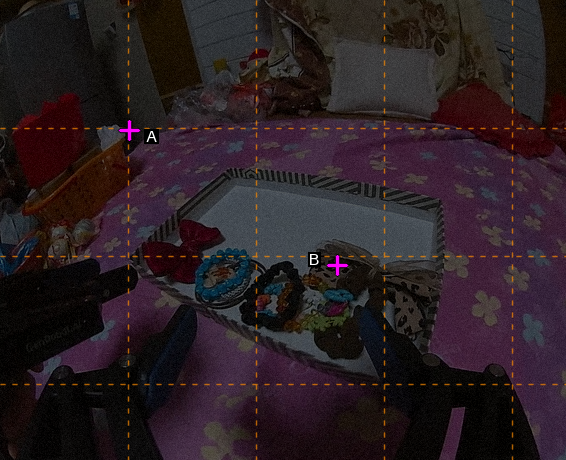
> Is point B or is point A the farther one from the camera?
Point A.
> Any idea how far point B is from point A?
Around 180.7 cm.
